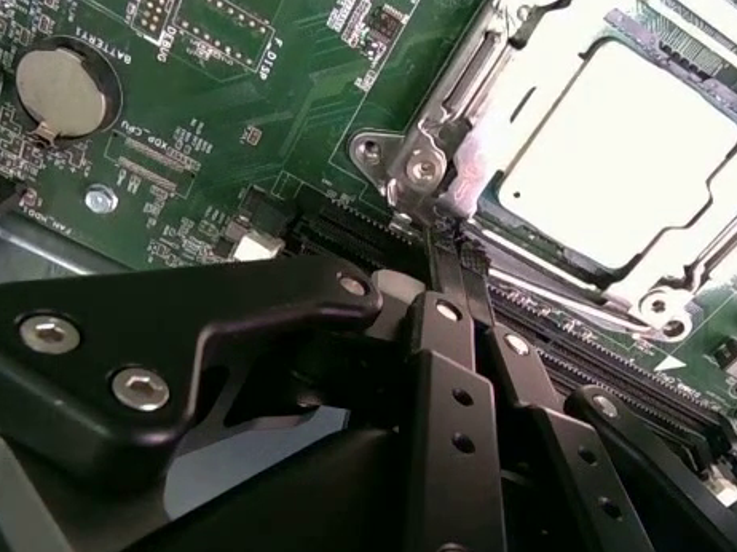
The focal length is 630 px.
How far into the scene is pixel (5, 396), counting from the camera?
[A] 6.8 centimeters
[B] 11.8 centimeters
A
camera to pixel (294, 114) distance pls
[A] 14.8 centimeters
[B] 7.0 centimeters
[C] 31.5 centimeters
A
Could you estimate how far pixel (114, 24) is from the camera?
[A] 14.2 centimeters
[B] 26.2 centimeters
A
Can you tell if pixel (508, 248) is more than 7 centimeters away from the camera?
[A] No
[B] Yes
B
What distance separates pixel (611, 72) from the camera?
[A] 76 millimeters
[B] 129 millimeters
B
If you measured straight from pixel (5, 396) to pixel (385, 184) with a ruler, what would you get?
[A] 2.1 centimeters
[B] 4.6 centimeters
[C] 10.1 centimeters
C
